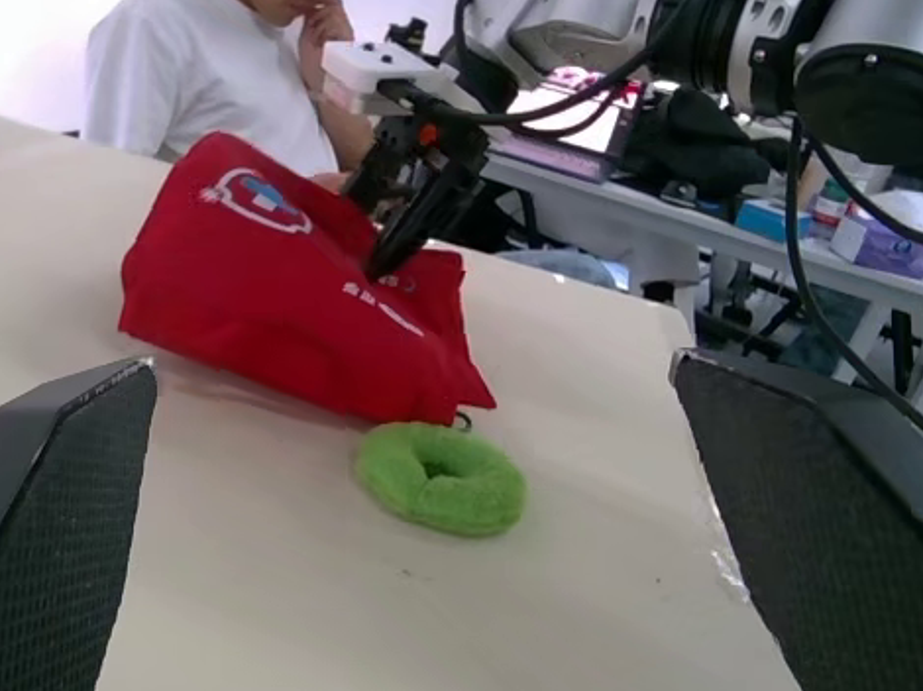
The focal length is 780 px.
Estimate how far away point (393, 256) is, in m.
0.417
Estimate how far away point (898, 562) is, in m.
0.063
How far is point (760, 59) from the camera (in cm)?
34.5
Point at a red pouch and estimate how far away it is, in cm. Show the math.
Pixel: (242, 267)
Edge pixels: (147, 219), (476, 369)
Size in the image = √((476 − 147)² + (369 − 219)²) = 362 px
True size ≈ 18.1 cm
Depth = focal length × true size ÷ size in the image = 780 × 18.1 ÷ 362 = 39.0 cm
